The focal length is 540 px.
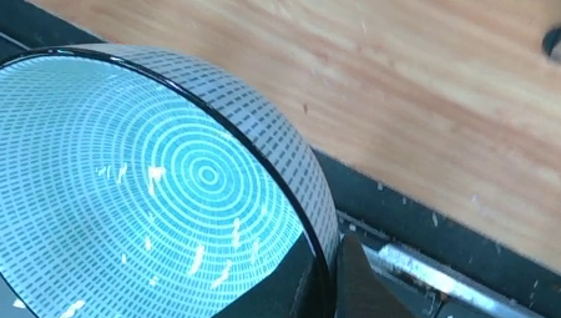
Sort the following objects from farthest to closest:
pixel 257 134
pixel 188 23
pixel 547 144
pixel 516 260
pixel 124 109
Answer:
pixel 188 23 > pixel 516 260 > pixel 547 144 > pixel 124 109 > pixel 257 134

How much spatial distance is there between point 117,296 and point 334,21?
24.8 cm

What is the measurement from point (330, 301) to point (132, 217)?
0.286 ft

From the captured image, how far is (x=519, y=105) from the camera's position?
13.07 inches

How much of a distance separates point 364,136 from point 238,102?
9.88 inches

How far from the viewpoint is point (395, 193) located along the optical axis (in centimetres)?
36.9

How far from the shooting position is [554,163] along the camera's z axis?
12.87 inches

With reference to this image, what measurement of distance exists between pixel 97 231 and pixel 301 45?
0.229m

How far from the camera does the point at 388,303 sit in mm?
91

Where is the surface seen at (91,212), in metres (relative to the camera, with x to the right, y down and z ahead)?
(-0.058, 0.017, 0.177)

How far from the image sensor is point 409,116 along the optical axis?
0.352 metres

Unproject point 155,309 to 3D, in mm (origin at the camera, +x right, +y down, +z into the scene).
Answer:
(-39, 48, 175)

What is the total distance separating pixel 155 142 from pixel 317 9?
0.229 meters

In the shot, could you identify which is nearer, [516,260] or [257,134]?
[257,134]

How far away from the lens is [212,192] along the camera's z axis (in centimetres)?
17.3

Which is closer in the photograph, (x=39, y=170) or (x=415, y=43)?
(x=39, y=170)

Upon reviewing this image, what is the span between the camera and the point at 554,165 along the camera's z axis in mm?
327

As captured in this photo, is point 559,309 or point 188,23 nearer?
point 559,309

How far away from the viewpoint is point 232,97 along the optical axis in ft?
0.388

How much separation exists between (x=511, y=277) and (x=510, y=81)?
135 millimetres

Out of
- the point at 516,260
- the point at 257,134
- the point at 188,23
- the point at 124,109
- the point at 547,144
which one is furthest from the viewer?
the point at 188,23

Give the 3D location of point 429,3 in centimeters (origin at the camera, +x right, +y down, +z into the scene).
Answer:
(9.9, -10.3, 34.7)

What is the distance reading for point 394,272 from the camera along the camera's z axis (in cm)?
36.1
